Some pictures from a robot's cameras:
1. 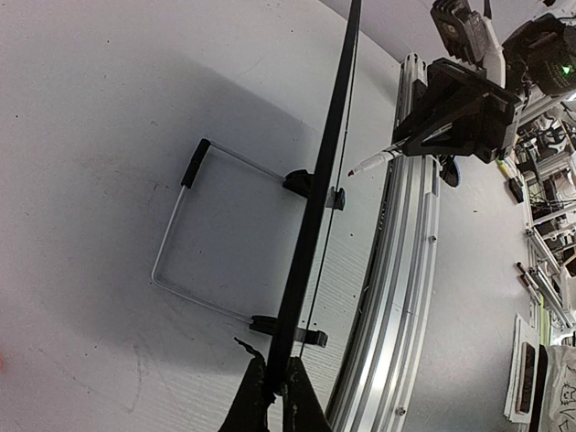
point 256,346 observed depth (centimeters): 26.8
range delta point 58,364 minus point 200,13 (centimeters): -20.0
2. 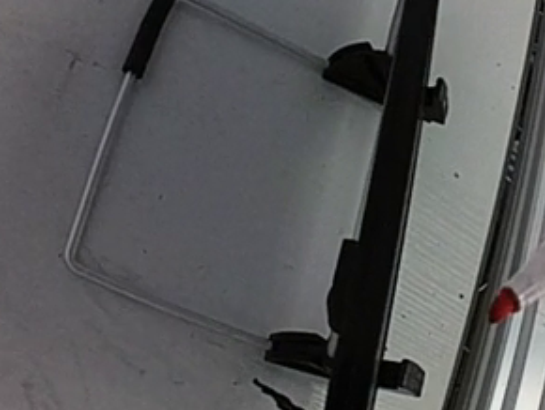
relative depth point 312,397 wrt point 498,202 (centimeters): -9.1
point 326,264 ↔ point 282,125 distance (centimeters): 7.4
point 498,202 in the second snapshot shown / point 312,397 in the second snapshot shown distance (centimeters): 17.9
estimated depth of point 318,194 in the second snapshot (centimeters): 32.5
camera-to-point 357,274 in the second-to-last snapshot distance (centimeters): 35.5
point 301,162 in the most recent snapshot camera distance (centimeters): 32.4
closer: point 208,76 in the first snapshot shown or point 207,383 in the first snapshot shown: point 207,383 in the first snapshot shown
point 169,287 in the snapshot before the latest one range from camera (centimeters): 24.8
